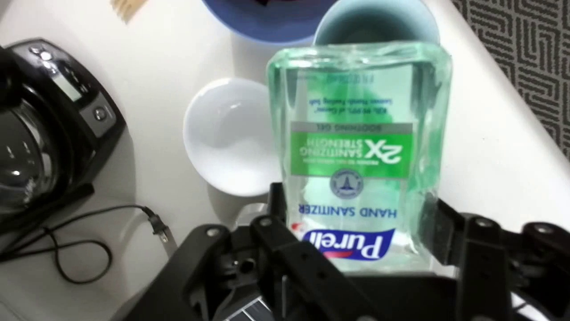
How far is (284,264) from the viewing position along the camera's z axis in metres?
0.09

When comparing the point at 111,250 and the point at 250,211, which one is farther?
the point at 111,250

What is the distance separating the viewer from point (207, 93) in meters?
0.37

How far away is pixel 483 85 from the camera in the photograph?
1.117 ft

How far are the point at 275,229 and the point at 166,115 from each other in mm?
345

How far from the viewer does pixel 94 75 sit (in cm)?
41.4

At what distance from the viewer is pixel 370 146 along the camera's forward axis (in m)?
0.13

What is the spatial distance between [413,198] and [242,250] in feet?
0.24

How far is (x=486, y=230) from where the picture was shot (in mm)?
116

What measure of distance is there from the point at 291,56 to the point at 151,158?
360 millimetres

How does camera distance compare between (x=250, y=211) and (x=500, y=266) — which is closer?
(x=500, y=266)

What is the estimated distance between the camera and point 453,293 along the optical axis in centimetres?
8.8

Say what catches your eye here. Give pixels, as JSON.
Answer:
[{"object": "clear green Purell bottle", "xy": [347, 146]}]

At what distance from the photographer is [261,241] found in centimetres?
11.1

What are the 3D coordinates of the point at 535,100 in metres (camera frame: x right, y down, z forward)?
(0.897, -0.225, 1.181)

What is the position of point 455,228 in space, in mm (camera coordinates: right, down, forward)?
(61, 24, 118)

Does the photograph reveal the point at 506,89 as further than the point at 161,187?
No

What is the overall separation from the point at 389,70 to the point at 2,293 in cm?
61.3
